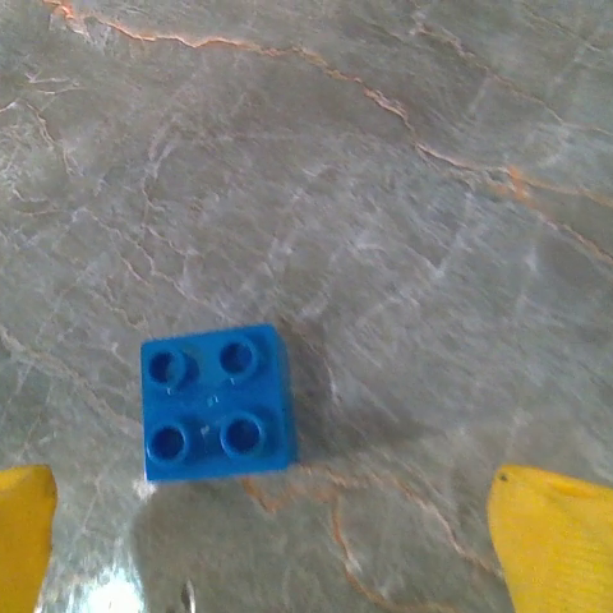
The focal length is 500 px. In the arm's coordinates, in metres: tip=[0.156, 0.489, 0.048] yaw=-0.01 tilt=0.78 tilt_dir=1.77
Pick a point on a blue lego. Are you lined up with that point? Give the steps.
Blue lego: pixel (217, 401)
Going straight down, the gripper lands at: (296, 483)
Offset right in the picture ≈ -0.013 m
Offset up in the picture ≈ 0.018 m
Picture right, in the arm's axes = (cos(yaw), sin(yaw)) = (cos(-0.01), sin(-0.01)) = (1.000, -0.010)
Picture up, in the arm's axes = (-sin(yaw), cos(yaw)) = (0.010, 1.000)
Move = offset right × picture right + offset up × picture up = -0.013 × (1.000, -0.010) + 0.018 × (0.010, 1.000) = (-0.013, 0.018) m
Goal = tip + move = (0.156, 0.489) + (-0.013, 0.018) = (0.143, 0.507) m
Length of the move = √((-0.013)² + 0.018²) = 0.022 m
Lined up (within 0.02 m)? 0.022 ≥ 0.02, so no
